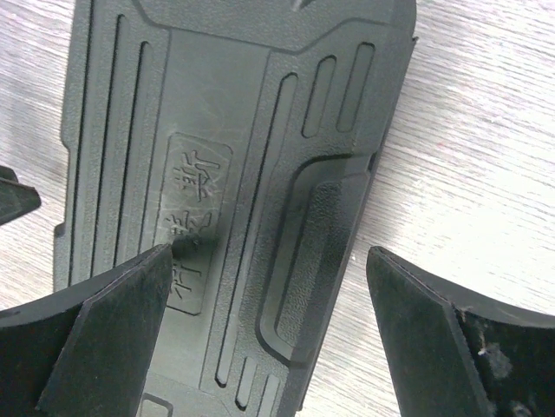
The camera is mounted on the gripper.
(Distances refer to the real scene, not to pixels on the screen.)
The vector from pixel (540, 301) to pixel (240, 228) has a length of 169 millimeters.
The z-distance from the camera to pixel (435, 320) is 86 millimeters.
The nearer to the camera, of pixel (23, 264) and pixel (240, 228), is pixel (240, 228).
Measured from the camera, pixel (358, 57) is 120 millimeters away.
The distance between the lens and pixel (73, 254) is 165 millimeters.
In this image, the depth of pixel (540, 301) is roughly 183 millimeters.
